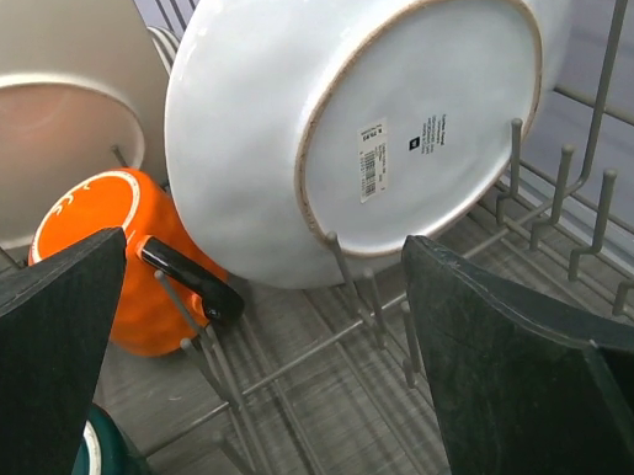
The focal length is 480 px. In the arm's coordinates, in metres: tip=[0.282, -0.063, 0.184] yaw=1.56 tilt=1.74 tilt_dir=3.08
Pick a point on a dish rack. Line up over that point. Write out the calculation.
Dish rack: pixel (310, 393)
Spot straight below the gripper: (360, 455)
Error right in the picture ≈ -0.024 m
Error up in the picture ≈ 0.037 m
Picture right, in the arm's axes = (cos(yaw), sin(yaw)) = (cos(1.56), sin(1.56)) = (0.011, 1.000)
Picture up, in the arm's axes = (-sin(yaw), cos(yaw)) = (-1.000, 0.011)
Move = error right * picture right + error up * picture up = -0.024 * (0.011, 1.000) + 0.037 * (-1.000, 0.011) = (-0.037, -0.024) m
Target = tip + move = (0.282, -0.063) + (-0.037, -0.024) = (0.245, -0.087) m
Length of the move = sqrt((-0.037)^2 + (-0.024)^2) = 0.044 m
Lined up to begin with (within 0.02 m)? 0.044 >= 0.02, so no
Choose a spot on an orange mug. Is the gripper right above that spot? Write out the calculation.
Orange mug: pixel (122, 197)
Spot straight below the gripper: (360, 455)
Error right in the picture ≈ -0.108 m
Error up in the picture ≈ 0.117 m
Picture right, in the arm's axes = (cos(yaw), sin(yaw)) = (cos(1.56), sin(1.56)) = (0.011, 1.000)
Picture up, in the arm's axes = (-sin(yaw), cos(yaw)) = (-1.000, 0.011)
Move = error right * picture right + error up * picture up = -0.108 * (0.011, 1.000) + 0.117 * (-1.000, 0.011) = (-0.118, -0.107) m
Target = tip + move = (0.282, -0.063) + (-0.118, -0.107) = (0.164, -0.170) m
Length of the move = sqrt((-0.118)^2 + (-0.107)^2) = 0.159 m
Lined up (within 0.02 m)? 0.159 >= 0.02, so no
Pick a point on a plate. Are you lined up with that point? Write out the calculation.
Plate: pixel (10, 97)
Spot straight below the gripper: (360, 455)
Error right in the picture ≈ -0.153 m
Error up in the picture ≈ 0.146 m
Picture right, in the arm's axes = (cos(yaw), sin(yaw)) = (cos(1.56), sin(1.56)) = (0.011, 1.000)
Picture up, in the arm's axes = (-sin(yaw), cos(yaw)) = (-1.000, 0.011)
Move = error right * picture right + error up * picture up = -0.153 * (0.011, 1.000) + 0.146 * (-1.000, 0.011) = (-0.148, -0.151) m
Target = tip + move = (0.282, -0.063) + (-0.148, -0.151) = (0.134, -0.214) m
Length of the move = sqrt((-0.148)^2 + (-0.151)^2) = 0.211 m
Lined up (within 0.02 m)? 0.211 >= 0.02, so no
